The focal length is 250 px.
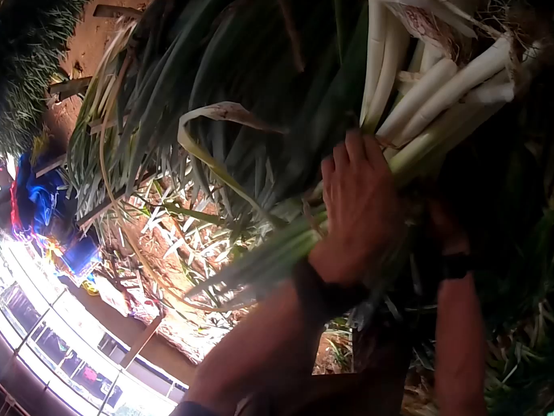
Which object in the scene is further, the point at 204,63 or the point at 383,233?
the point at 204,63

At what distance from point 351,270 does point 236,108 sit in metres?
0.257

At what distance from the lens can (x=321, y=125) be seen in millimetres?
356

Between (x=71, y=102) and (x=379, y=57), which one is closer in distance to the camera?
(x=379, y=57)

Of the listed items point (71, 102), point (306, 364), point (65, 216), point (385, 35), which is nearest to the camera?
point (385, 35)

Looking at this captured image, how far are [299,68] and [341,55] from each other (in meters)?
0.062

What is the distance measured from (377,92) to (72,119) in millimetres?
1571

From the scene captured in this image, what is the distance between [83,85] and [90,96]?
0.189 ft

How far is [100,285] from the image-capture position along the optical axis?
135.0 cm

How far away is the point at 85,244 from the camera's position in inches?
51.74

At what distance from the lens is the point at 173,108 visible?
0.336 m

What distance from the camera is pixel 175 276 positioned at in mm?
1388

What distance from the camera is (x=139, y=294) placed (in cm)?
163.5

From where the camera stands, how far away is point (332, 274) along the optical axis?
236 mm

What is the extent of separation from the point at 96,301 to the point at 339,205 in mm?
2342

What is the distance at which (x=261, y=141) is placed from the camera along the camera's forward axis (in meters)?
0.422

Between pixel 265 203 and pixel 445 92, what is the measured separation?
1.212ft

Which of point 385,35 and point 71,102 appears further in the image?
point 71,102

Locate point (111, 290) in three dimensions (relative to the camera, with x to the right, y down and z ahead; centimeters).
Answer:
(-112.6, 55.2, 132.7)

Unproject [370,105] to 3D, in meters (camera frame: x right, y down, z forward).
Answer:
(0.121, -0.134, 0.285)

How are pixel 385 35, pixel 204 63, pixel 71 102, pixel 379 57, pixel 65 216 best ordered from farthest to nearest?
pixel 65 216, pixel 71 102, pixel 204 63, pixel 379 57, pixel 385 35

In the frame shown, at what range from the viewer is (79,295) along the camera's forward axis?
1641 millimetres

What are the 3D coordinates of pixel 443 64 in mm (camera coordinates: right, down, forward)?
(159, -139, 168)
